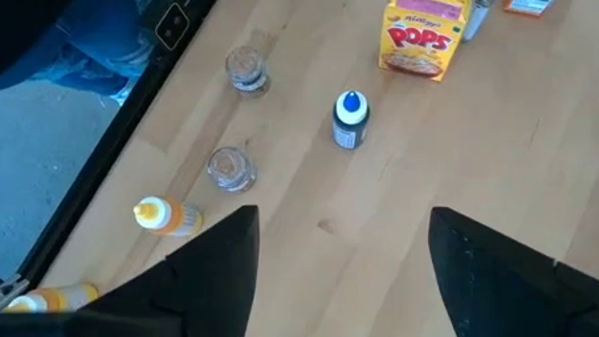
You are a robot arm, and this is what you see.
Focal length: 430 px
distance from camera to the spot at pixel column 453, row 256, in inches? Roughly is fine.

4 in

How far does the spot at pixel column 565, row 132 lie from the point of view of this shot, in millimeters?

449 mm

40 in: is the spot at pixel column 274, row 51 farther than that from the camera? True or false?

false

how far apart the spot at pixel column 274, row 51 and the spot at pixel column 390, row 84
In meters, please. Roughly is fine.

0.14 m

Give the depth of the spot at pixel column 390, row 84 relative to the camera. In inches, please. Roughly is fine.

19 in

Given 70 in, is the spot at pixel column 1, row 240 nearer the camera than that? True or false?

true

